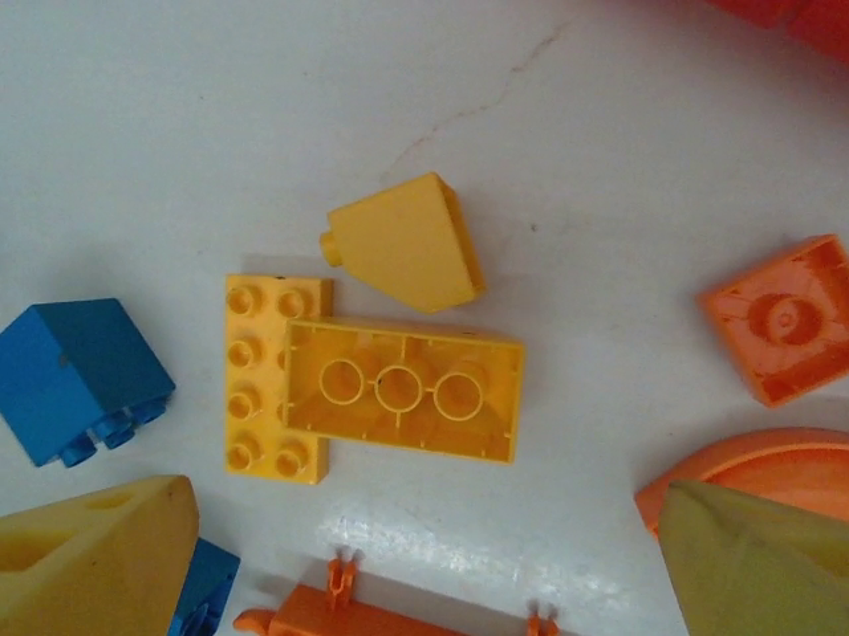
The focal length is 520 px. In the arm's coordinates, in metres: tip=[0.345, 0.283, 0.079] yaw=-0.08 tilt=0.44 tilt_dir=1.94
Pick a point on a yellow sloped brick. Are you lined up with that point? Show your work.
Yellow sloped brick: at (402, 241)
Where the gripper would land: (460, 435)
Offset right in the picture ≈ -0.013 m
Offset up in the picture ≈ 0.049 m
Picture right, in the arm's axes = (cos(yaw), sin(yaw)) = (cos(-0.08), sin(-0.08)) = (0.997, -0.080)
Picture up, in the arm's axes = (-sin(yaw), cos(yaw)) = (0.080, 0.997)
Move = offset right × picture right + offset up × picture up = -0.013 × (0.997, -0.080) + 0.049 × (0.080, 0.997) = (-0.009, 0.050) m
New position = tip + move = (0.345, 0.283) + (-0.009, 0.050) = (0.336, 0.333) m
Distance to move = √((-0.009)² + 0.050²) = 0.051 m
Lined up (within 0.02 m)? 0.051 ≥ 0.02, so no
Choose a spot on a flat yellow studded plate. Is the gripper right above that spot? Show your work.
Flat yellow studded plate: at (265, 398)
Where the gripper would land: (460, 435)
Offset right in the picture ≈ -0.062 m
Offset up in the picture ≈ 0.004 m
Picture right, in the arm's axes = (cos(yaw), sin(yaw)) = (cos(-0.08), sin(-0.08)) = (0.997, -0.080)
Picture up, in the arm's axes = (-sin(yaw), cos(yaw)) = (0.080, 0.997)
Move = offset right × picture right + offset up × picture up = -0.062 × (0.997, -0.080) + 0.004 × (0.080, 0.997) = (-0.061, 0.009) m
New position = tip + move = (0.345, 0.283) + (-0.061, 0.009) = (0.284, 0.292) m
Distance to move = √((-0.061)² + 0.009²) = 0.062 m
Lined up (within 0.02 m)? 0.062 ≥ 0.02, so no
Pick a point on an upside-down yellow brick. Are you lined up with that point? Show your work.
Upside-down yellow brick: at (405, 391)
Where the gripper would land: (460, 435)
Offset right in the picture ≈ -0.016 m
Offset up in the picture ≈ 0.010 m
Picture right, in the arm's axes = (cos(yaw), sin(yaw)) = (cos(-0.08), sin(-0.08)) = (0.997, -0.080)
Picture up, in the arm's axes = (-sin(yaw), cos(yaw)) = (0.080, 0.997)
Move = offset right × picture right + offset up × picture up = -0.016 × (0.997, -0.080) + 0.010 × (0.080, 0.997) = (-0.015, 0.011) m
New position = tip + move = (0.345, 0.283) + (-0.015, 0.011) = (0.330, 0.294) m
Distance to move = √((-0.015)² + 0.011²) = 0.019 m
Lined up (within 0.02 m)? 0.019 < 0.02, so yes
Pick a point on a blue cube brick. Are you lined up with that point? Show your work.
Blue cube brick: at (80, 378)
Where the gripper would land: (460, 435)
Offset right in the picture ≈ -0.107 m
Offset up in the picture ≈ 0.011 m
Picture right, in the arm's axes = (cos(yaw), sin(yaw)) = (cos(-0.08), sin(-0.08)) = (0.997, -0.080)
Picture up, in the arm's axes = (-sin(yaw), cos(yaw)) = (0.080, 0.997)
Move = offset right × picture right + offset up × picture up = -0.107 × (0.997, -0.080) + 0.011 × (0.080, 0.997) = (-0.106, 0.020) m
New position = tip + move = (0.345, 0.283) + (-0.106, 0.020) = (0.239, 0.303) m
Distance to move = √((-0.106)² + 0.020²) = 0.108 m
Lined up (within 0.02 m)? 0.108 ≥ 0.02, so no
